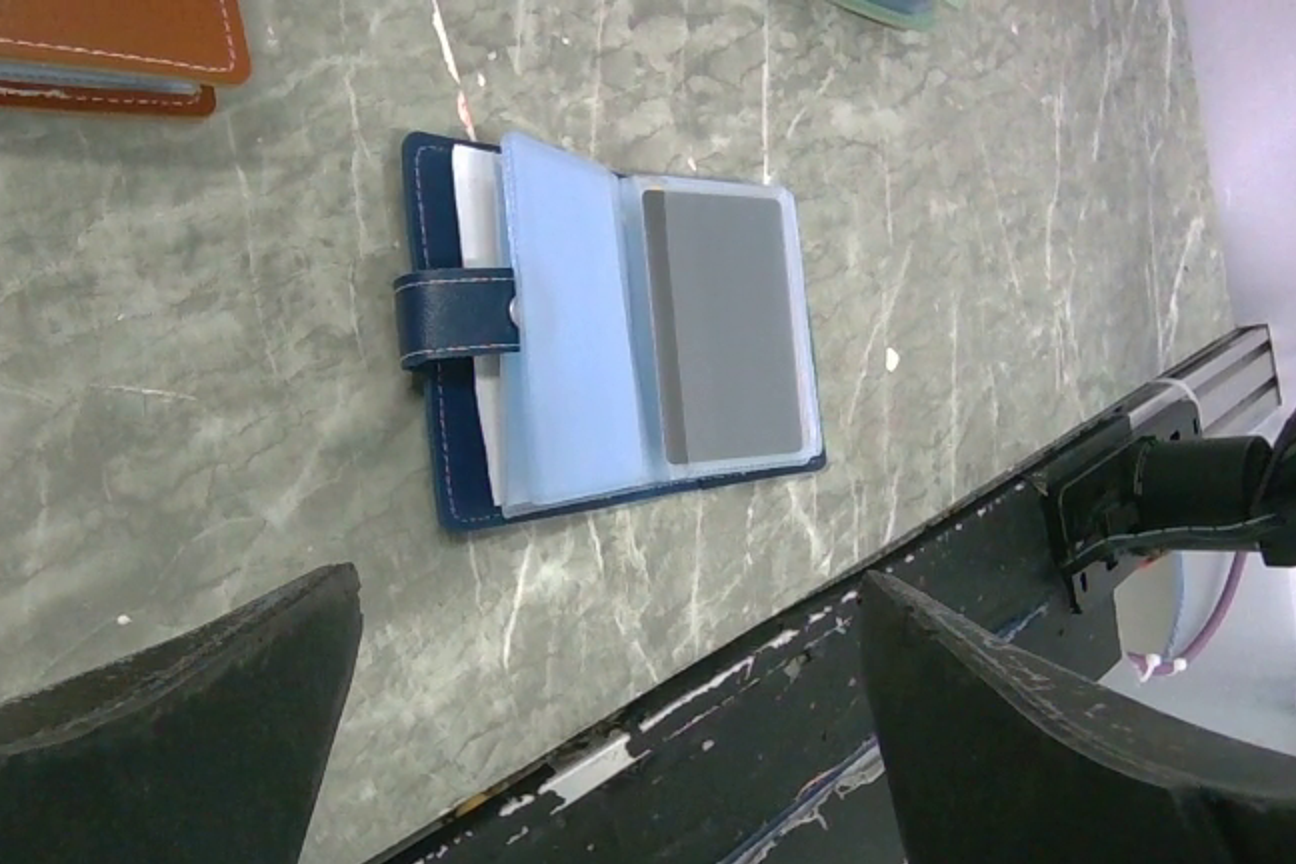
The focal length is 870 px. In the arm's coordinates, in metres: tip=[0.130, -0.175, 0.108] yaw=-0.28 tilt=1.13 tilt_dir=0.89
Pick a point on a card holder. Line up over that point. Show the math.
Card holder: at (589, 459)
Going straight down, the gripper lands at: (374, 577)
Offset right in the picture ≈ 0.047 m
Offset up in the picture ≈ 0.032 m
Picture right, in the arm's axes = (cos(yaw), sin(yaw)) = (cos(-0.28), sin(-0.28)) = (0.961, -0.276)
Picture up, in the arm's axes = (-sin(yaw), cos(yaw)) = (0.276, 0.961)
Move = offset right · picture right + offset up · picture up = 0.047 · (0.961, -0.276) + 0.032 · (0.276, 0.961) = (0.054, 0.018) m
Goal = tip + move = (0.130, -0.175) + (0.054, 0.018) = (0.184, -0.157) m
Distance to move = √(0.054² + 0.018²) = 0.057 m
Lined up before the move (within 0.02 m)? 0.057 ≥ 0.02, so no
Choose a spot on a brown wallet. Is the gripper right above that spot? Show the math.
Brown wallet: at (53, 55)
Going straight down, the gripper lands at: (374, 577)
Offset right in the picture ≈ -0.081 m
Offset up in the picture ≈ 0.098 m
Picture right, in the arm's axes = (cos(yaw), sin(yaw)) = (cos(-0.28), sin(-0.28)) = (0.961, -0.276)
Picture up, in the arm's axes = (-sin(yaw), cos(yaw)) = (0.276, 0.961)
Move = offset right · picture right + offset up · picture up = -0.081 · (0.961, -0.276) + 0.098 · (0.276, 0.961) = (-0.051, 0.117) m
Goal = tip + move = (0.130, -0.175) + (-0.051, 0.117) = (0.079, -0.058) m
Distance to move = √((-0.051)² + 0.117²) = 0.128 m
Lined up (within 0.02 m)? 0.128 ≥ 0.02, so no
